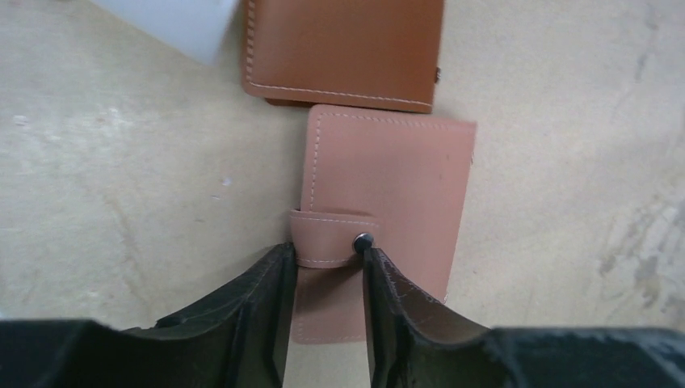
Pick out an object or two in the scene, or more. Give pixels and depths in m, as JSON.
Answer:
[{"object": "brown card holder", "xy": [342, 48], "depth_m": 0.125}, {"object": "pink card holder", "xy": [388, 186], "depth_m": 0.147}]

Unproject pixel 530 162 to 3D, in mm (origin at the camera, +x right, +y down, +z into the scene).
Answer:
(102, -18, 192)

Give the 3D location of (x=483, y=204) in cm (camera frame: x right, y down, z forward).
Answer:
(7.4, 0.5, 18.8)

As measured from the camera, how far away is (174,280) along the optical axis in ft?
0.470

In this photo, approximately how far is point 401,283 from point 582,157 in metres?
0.170

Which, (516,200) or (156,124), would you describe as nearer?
(156,124)

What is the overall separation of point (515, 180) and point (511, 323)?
0.095 metres

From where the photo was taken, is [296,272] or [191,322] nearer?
[191,322]

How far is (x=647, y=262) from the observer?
0.834ft

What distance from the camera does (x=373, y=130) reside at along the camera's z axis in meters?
0.139

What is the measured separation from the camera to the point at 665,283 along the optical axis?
0.269 meters

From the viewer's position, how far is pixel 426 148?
0.481 feet

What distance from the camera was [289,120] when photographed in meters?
0.143

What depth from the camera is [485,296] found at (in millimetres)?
206

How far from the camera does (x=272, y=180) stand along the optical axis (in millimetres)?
147

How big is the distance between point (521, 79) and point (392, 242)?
10.8 cm

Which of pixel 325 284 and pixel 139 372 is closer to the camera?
pixel 139 372

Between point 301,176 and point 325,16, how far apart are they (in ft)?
0.206
